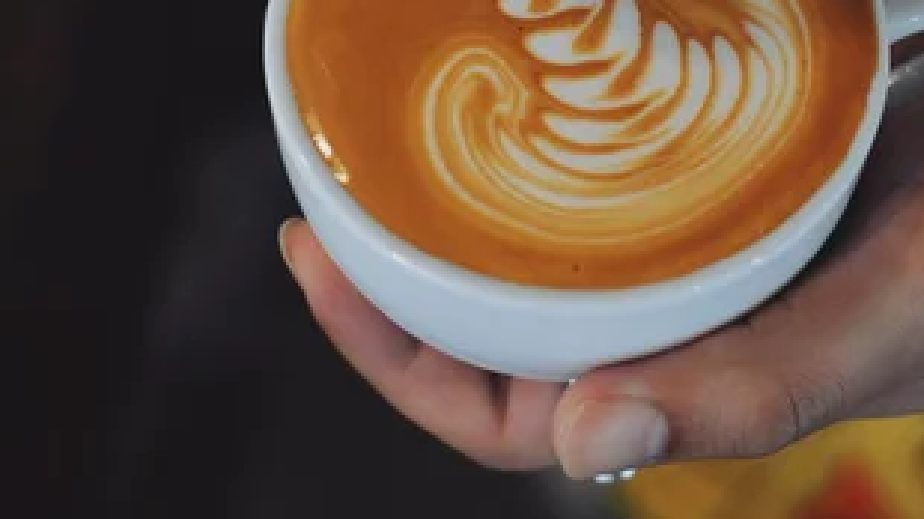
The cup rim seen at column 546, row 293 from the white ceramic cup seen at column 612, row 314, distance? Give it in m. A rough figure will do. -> Around 0.01 m.
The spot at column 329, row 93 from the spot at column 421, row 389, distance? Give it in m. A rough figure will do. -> Around 0.07 m.
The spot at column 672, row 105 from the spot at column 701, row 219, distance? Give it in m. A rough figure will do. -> Around 0.03 m.
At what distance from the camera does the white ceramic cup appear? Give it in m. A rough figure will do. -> About 0.43 m.
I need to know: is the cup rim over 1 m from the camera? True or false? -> False.
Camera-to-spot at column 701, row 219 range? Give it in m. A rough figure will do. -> 0.45 m.
